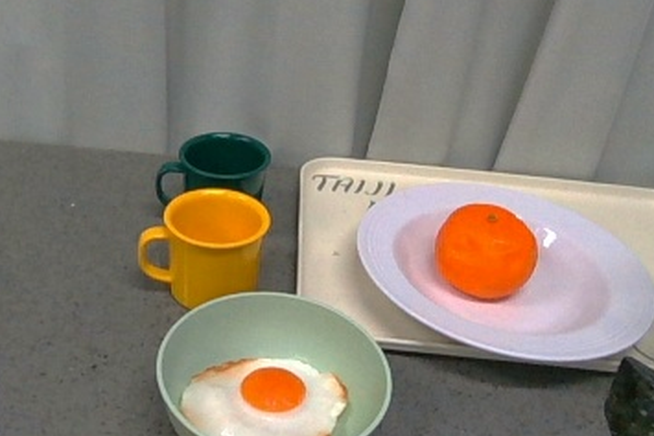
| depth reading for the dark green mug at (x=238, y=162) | 0.64 m |
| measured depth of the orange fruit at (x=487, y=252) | 0.54 m |
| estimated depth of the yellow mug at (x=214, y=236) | 0.56 m |
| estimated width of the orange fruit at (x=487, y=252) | 0.07 m |
